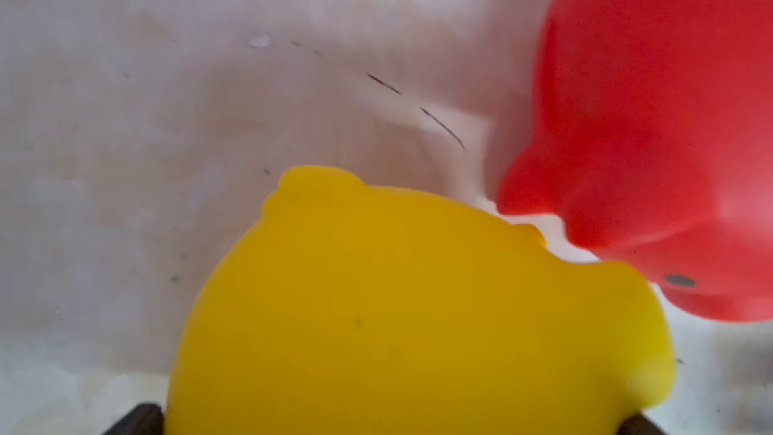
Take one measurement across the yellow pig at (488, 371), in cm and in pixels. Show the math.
Actual size ~ 9.0 cm
Edge pixels: (174, 371), (673, 371)
Apparent size = 673 - 174 = 499 px
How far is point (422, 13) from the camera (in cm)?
17.6
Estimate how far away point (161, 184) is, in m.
0.152
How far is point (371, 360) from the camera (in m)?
0.072
